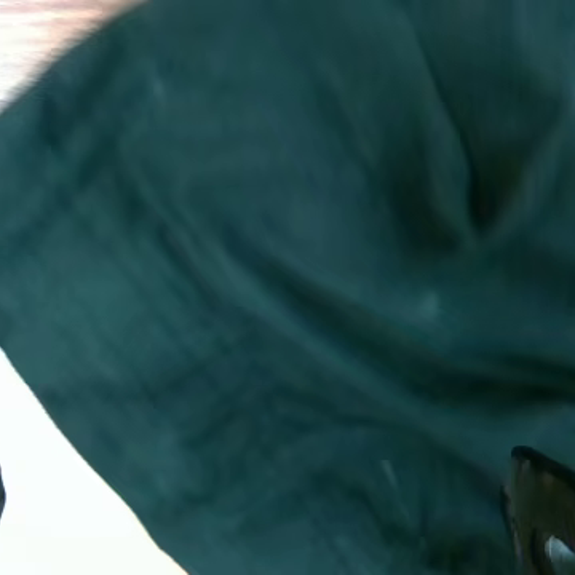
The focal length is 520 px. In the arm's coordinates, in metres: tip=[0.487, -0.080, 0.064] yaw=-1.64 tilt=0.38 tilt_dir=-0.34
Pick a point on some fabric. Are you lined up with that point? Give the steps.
Fabric: at (342, 237)
Spot straight below the gripper: (229, 371)
Gap right in the image: about 0.036 m
Gap up in the image: about 0.044 m
Image right, in the arm's axes = (cos(yaw), sin(yaw)) = (cos(-1.64), sin(-1.64)) = (-0.069, -0.998)
Image up, in the arm's axes = (-sin(yaw), cos(yaw)) = (0.998, -0.069)
Move = gap right * image right + gap up * image up = 0.036 * (-0.069, -0.998) + 0.044 * (0.998, -0.069) = (0.041, -0.039) m
New position = tip + move = (0.487, -0.080) + (0.041, -0.039) = (0.528, -0.119) m
Length of the move = sqrt(0.041^2 + (-0.039)^2) = 0.057 m
Lined up (within 0.02 m)? 0.057 >= 0.02, so no
